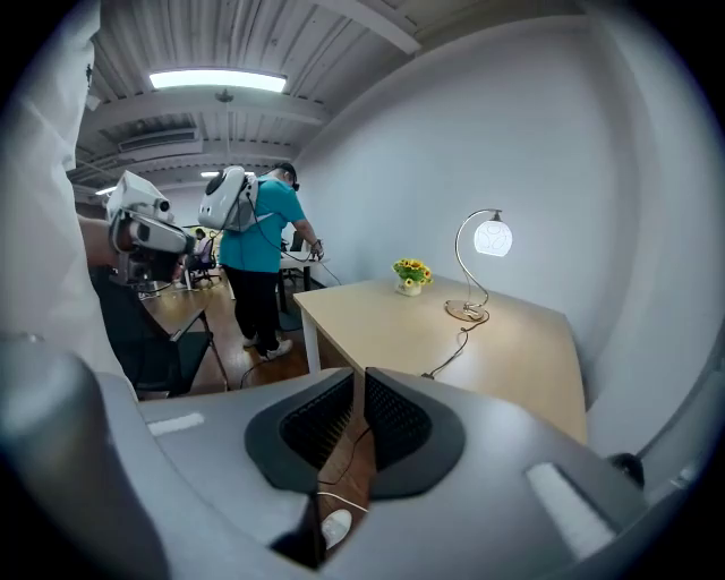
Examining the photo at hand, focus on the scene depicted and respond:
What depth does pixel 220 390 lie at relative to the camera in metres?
0.929

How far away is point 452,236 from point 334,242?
177.4cm

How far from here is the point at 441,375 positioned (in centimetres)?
33.1

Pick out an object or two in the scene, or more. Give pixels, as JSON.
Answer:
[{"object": "ceiling strip", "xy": [216, 80]}]

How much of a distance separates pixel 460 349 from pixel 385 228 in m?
1.459

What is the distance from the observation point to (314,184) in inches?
111.54

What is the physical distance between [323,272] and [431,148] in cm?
239.8

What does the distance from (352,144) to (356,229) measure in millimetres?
1143

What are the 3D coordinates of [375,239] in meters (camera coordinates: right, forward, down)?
(0.139, 1.797, -0.477)

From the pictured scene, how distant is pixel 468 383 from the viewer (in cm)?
30.3

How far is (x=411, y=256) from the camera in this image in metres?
1.456

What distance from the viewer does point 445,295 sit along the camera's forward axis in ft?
2.689

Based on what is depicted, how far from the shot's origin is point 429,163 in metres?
1.138

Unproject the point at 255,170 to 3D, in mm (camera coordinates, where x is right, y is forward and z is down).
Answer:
(-3061, 3881, -3246)

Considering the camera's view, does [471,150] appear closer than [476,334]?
No

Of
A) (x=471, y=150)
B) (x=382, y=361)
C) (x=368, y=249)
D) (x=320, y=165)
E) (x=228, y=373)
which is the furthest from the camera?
(x=320, y=165)

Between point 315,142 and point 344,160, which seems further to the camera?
point 315,142

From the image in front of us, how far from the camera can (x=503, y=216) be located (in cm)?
80.8
